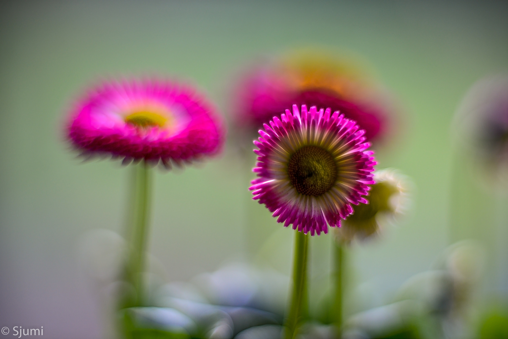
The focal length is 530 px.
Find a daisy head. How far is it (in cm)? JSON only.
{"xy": [312, 91], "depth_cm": 14.0}
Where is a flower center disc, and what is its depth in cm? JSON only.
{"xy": [312, 170], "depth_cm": 9.1}
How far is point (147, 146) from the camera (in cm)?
10.3
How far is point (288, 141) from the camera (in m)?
0.091
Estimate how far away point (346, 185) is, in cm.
9.1
